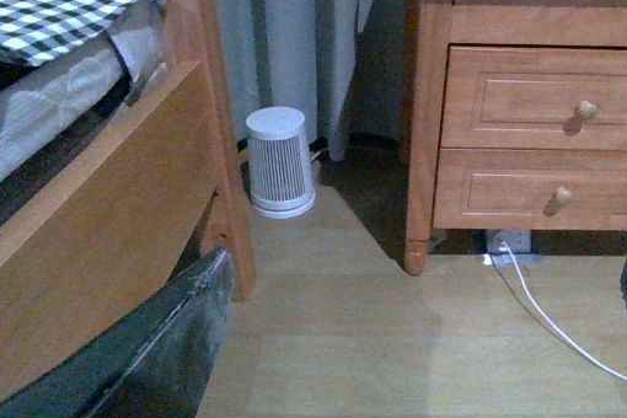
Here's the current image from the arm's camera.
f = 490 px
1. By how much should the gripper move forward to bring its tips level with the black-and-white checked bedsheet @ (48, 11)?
Roughly 31.8 cm.
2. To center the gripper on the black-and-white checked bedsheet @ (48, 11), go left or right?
For the black-and-white checked bedsheet @ (48, 11), it's left.
